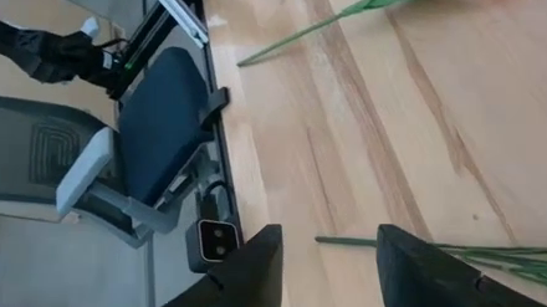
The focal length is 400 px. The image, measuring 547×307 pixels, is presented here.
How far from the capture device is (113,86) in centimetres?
74.8

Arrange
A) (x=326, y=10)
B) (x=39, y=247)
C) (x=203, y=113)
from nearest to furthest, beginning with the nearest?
(x=326, y=10) → (x=203, y=113) → (x=39, y=247)

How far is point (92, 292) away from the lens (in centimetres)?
264.2

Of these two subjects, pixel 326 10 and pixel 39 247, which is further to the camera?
pixel 39 247

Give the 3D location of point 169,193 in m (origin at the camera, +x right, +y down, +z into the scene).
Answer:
(-0.327, 0.127, 1.276)

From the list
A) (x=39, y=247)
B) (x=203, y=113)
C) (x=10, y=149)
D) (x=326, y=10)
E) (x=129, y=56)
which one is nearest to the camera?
(x=326, y=10)

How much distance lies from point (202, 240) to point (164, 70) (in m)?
1.118

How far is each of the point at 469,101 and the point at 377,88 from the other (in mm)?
79

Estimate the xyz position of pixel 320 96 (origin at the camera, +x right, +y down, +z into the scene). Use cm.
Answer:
(4.4, -5.3, 37.7)

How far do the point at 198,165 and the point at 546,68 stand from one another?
43.46 inches

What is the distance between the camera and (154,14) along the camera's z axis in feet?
2.273

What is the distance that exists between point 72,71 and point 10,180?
2.119 ft

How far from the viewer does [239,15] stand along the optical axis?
0.527m

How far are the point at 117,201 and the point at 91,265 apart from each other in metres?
1.961

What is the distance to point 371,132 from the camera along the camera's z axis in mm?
322

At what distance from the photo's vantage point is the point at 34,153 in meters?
1.263

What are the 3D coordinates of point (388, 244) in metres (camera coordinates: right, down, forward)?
(0.026, 0.021, 0.090)

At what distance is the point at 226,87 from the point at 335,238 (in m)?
0.259

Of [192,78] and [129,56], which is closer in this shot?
[129,56]

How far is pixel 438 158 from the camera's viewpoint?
27.3cm

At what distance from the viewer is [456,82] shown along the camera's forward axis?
278 mm

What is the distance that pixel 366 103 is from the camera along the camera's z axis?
333 mm

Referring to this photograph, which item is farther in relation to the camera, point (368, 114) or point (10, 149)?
point (10, 149)
